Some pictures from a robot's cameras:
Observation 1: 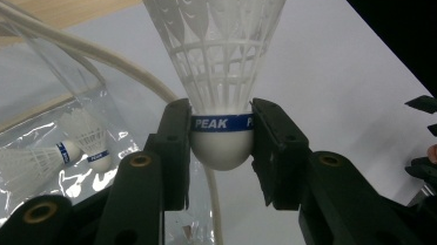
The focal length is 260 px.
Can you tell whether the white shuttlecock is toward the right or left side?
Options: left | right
left
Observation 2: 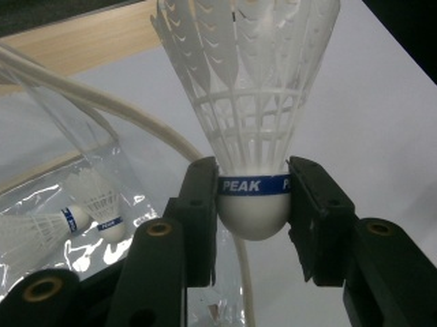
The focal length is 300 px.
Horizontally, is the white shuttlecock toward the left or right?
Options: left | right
left
